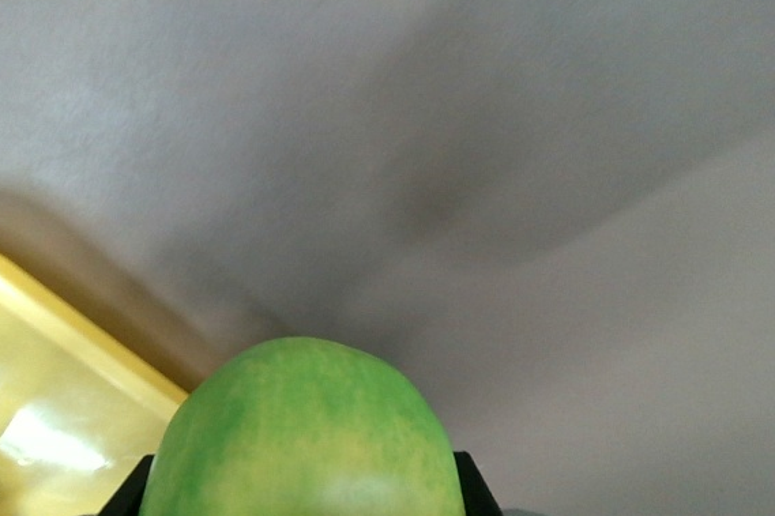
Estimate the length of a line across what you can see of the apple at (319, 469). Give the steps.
True size ≈ 6.9 cm
Endpoints: (153, 469), (455, 469)
Size in the image = 455 - 153 = 302 px
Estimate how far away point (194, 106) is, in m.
0.20
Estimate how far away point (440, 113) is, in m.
0.19
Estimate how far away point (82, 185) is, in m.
0.22
